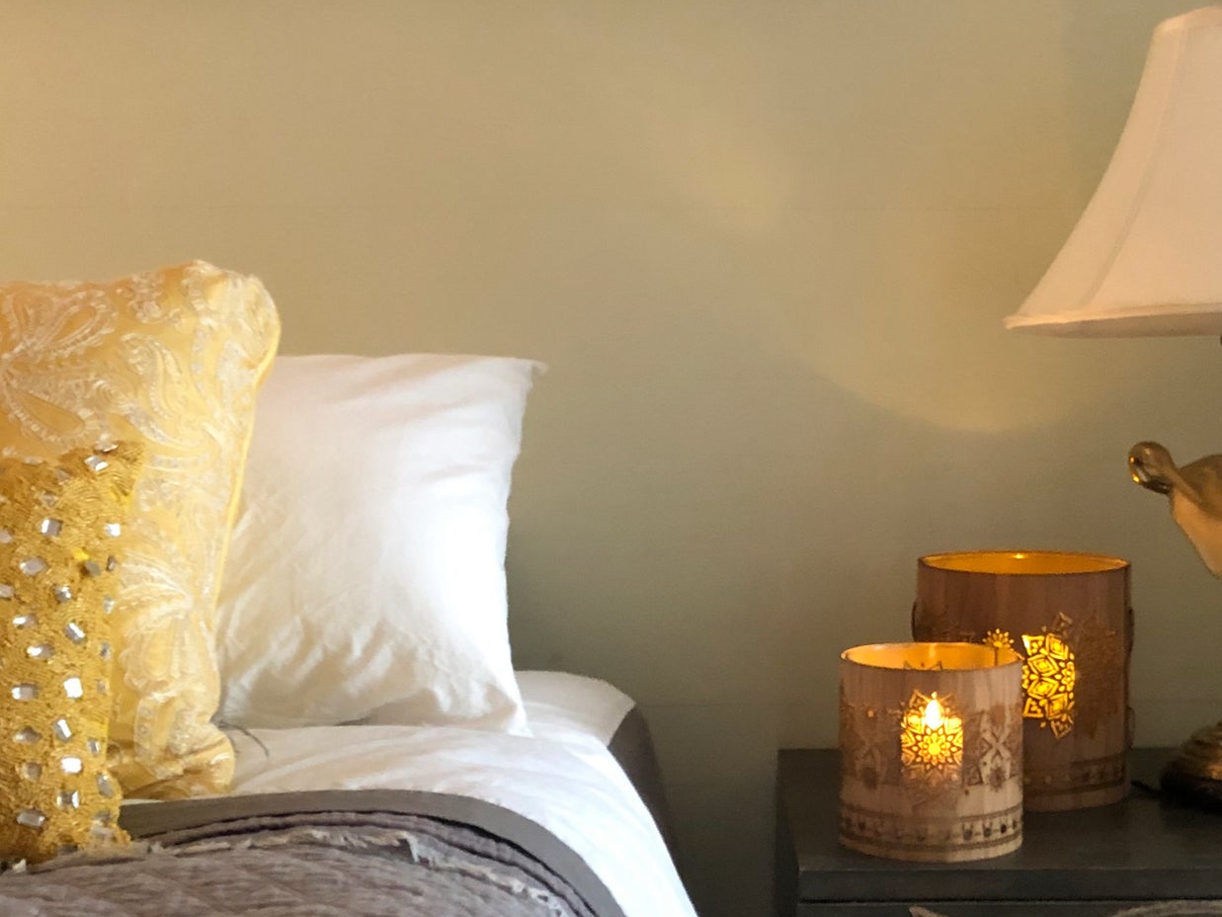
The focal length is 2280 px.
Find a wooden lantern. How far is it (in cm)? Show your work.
Pixel: (1052, 653)
Edge pixels: (992, 552), (1121, 795)
Size in pixels = √((1121 - 992)² + (795 - 552)²) = 275 px
Real size ≈ 25.0 cm
Distance from the camera = focal length · real size / size in pixels = 2280 · 25.0 / 275 = 207.3 cm
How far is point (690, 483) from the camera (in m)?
2.37
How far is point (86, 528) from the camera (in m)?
1.69
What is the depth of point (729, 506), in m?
2.37
